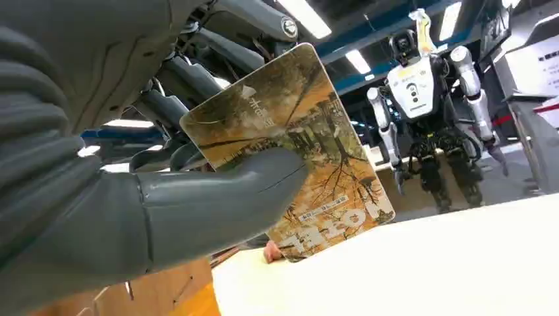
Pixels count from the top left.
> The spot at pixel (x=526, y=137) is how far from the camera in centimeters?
175 cm
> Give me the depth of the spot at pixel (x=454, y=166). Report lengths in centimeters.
147 cm
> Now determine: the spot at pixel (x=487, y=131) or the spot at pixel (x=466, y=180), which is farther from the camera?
the spot at pixel (x=466, y=180)
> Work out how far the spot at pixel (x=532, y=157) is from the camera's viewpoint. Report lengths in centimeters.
177 cm
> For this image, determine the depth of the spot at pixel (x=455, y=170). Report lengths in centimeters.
147 cm
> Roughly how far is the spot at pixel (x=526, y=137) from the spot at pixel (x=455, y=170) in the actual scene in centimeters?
71 cm
